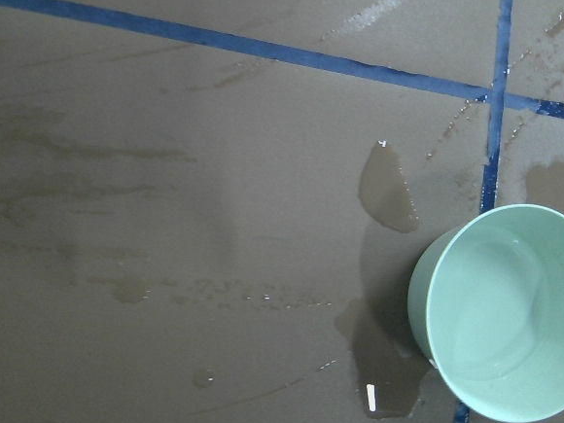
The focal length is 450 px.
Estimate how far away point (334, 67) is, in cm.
28.3
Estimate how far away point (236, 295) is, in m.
0.27
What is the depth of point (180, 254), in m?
0.26
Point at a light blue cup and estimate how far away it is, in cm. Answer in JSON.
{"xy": [498, 287], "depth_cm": 29.2}
